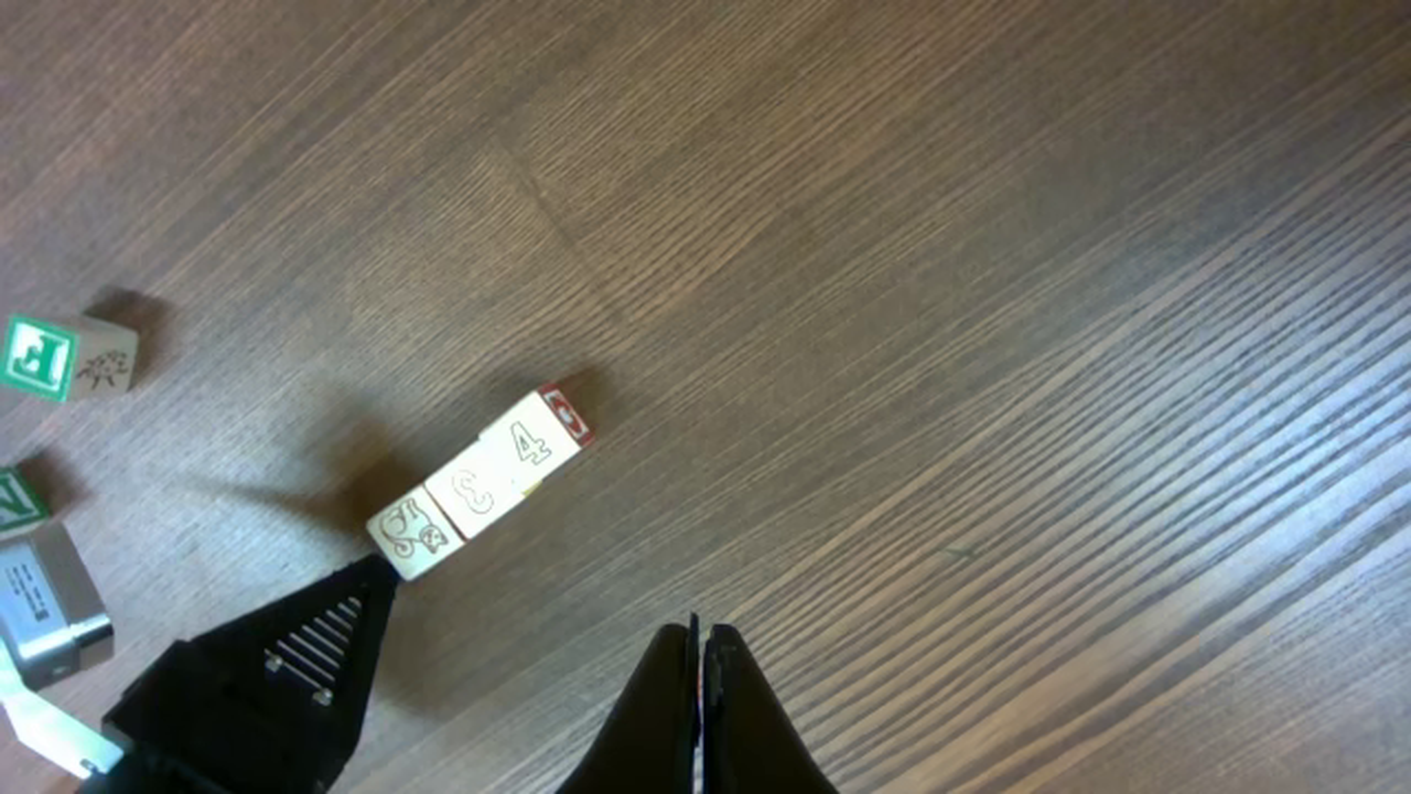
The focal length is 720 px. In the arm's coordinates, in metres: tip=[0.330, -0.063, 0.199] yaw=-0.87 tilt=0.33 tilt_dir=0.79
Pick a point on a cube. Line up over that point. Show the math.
Cube: pixel (71, 356)
Where the gripper would land: (717, 429)
Gap right in the image ≈ -0.261 m
Gap up in the image ≈ 0.032 m
Image right, in the arm's axes = (cos(yaw), sin(yaw)) = (cos(-0.87), sin(-0.87)) = (0.645, -0.764)
Image up, in the arm's axes = (-sin(yaw), cos(yaw)) = (0.764, 0.645)
Move = gap right × image right + gap up × image up = -0.261 × (0.645, -0.764) + 0.032 × (0.764, 0.645) = (-0.144, 0.220) m
Goal = tip + move = (0.330, -0.063) + (-0.144, 0.220) = (0.186, 0.157) m
Length of the move = √((-0.144)² + 0.220²) = 0.263 m
Lined up before the move (within 0.02 m)? 0.263 ≥ 0.02, so no
